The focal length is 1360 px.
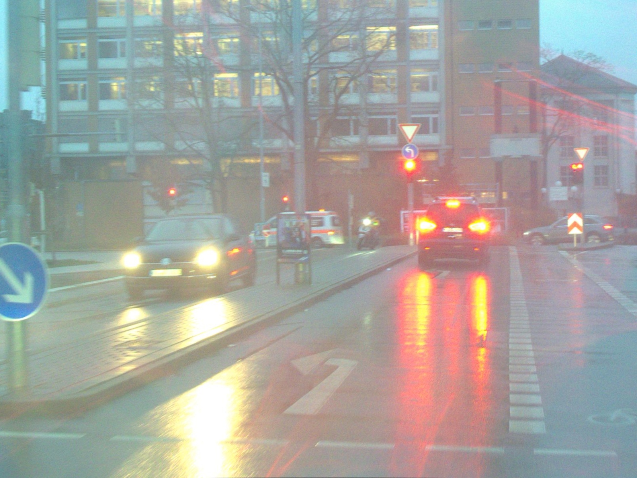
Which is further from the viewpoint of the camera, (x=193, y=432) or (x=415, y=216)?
(x=415, y=216)

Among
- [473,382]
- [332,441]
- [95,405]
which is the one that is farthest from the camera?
[473,382]

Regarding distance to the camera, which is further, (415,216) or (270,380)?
(415,216)

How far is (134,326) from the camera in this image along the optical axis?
10491mm

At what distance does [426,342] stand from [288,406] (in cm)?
4112

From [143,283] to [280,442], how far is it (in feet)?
5.26

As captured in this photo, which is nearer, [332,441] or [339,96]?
[332,441]

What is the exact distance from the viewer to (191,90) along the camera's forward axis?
10470mm

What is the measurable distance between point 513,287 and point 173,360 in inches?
1616

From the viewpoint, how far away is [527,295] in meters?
50.6

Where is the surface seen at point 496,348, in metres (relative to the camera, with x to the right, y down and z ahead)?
(6.57, 4.01, 50.50)

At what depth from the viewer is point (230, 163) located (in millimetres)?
10604

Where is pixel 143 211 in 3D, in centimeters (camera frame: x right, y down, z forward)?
(-134, -21, 1048)

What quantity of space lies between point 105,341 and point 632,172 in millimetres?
34524

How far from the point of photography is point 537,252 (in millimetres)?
50480

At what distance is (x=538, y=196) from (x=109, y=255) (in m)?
41.3

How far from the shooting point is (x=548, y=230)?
50451 millimetres

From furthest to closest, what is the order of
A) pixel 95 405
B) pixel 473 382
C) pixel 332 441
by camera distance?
pixel 473 382 → pixel 95 405 → pixel 332 441

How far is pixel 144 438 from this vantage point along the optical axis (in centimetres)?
1036

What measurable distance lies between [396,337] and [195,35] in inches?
1623

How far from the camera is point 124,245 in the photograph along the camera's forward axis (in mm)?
10488

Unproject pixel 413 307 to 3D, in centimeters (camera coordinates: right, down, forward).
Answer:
(355, 256, 5129)

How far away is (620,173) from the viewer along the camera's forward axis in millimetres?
49810
